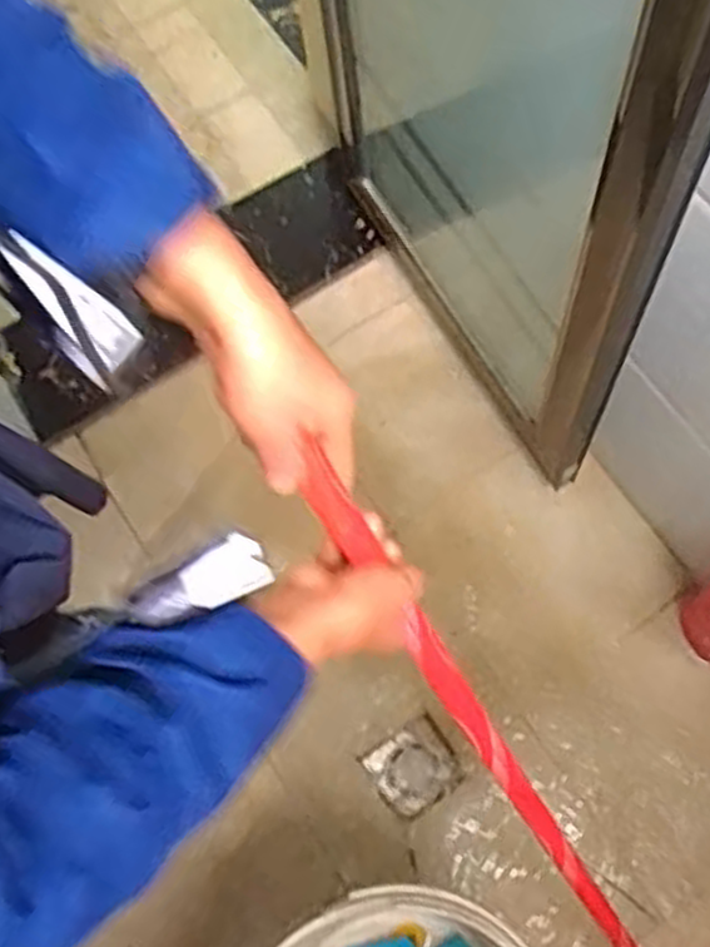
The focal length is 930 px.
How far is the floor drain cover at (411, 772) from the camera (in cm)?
119.2
